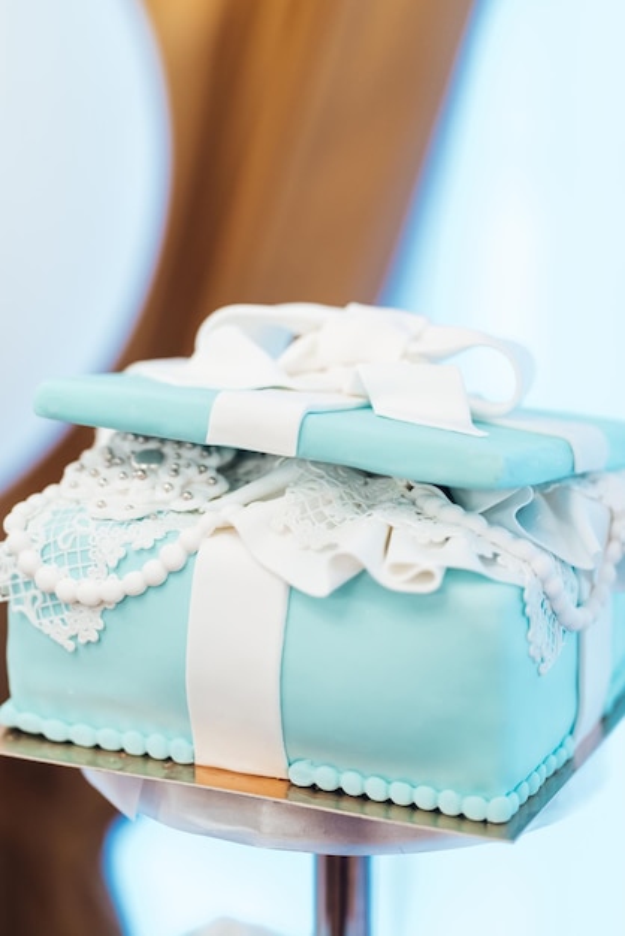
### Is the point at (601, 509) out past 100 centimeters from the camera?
no

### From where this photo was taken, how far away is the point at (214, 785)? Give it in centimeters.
Its depth is about 71.8 centimeters.

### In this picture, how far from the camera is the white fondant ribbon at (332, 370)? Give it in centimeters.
I'd estimate 81.2 centimeters.

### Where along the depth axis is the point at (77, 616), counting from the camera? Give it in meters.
That's 0.741 meters.

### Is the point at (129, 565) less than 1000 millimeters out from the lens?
yes

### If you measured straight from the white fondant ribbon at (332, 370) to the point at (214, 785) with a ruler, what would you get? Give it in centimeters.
I'd say 18.3 centimeters.

